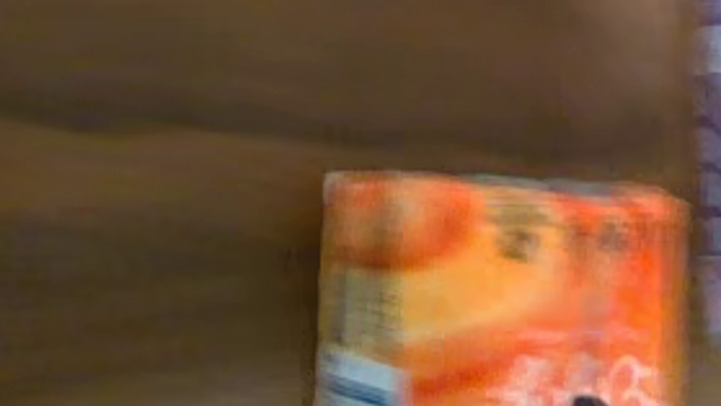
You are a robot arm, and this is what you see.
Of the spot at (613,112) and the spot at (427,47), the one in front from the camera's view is the spot at (427,47).
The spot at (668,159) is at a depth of 17.7 cm.
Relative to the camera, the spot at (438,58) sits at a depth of 14.8 cm.
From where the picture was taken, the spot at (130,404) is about 12.3 cm away.
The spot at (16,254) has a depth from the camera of 11.5 cm.
